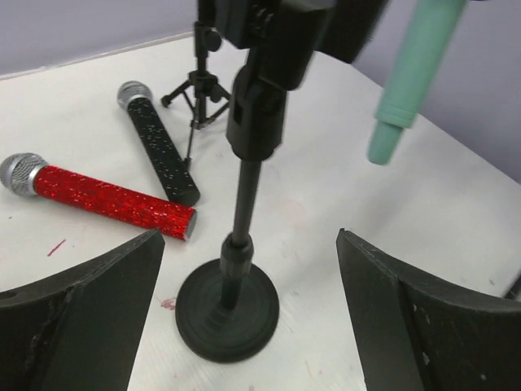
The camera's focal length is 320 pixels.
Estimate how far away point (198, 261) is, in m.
0.370
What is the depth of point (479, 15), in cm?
51.4
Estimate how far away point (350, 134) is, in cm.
54.6
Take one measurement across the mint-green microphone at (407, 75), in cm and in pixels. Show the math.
Physical size ≈ 3.1 cm
Edges: (392, 69), (429, 85)
Size in the image = sqrt((429 - 392)^2 + (85 - 69)^2) = 40 px
